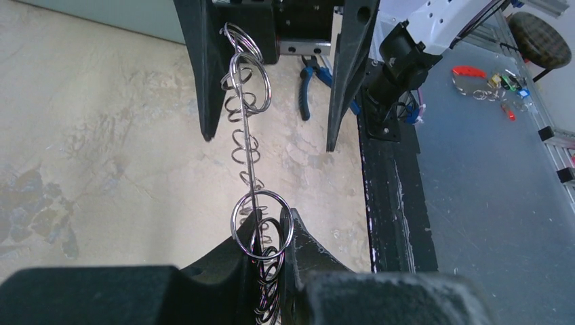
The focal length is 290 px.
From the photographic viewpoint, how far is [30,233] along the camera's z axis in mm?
303

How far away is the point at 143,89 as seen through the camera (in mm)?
421

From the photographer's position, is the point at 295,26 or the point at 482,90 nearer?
the point at 295,26

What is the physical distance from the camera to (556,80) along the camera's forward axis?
130.9 centimetres

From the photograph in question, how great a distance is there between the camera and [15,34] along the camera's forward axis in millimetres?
394

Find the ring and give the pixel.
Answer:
(260,110)

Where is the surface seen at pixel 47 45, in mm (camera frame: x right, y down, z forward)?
(-342, -168, 403)

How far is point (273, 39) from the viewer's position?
8.27 inches

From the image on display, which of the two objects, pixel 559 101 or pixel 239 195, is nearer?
pixel 239 195

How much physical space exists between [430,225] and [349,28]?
0.407 m

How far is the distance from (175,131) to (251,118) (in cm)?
11.6

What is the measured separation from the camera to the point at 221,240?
0.363 meters

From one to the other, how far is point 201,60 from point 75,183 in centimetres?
27.1

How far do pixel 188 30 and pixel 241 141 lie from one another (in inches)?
10.57

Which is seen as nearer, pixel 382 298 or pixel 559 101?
pixel 382 298

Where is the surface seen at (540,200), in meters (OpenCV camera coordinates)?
(0.520, 0.074, 0.602)

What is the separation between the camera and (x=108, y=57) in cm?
42.5

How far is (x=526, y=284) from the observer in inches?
19.18
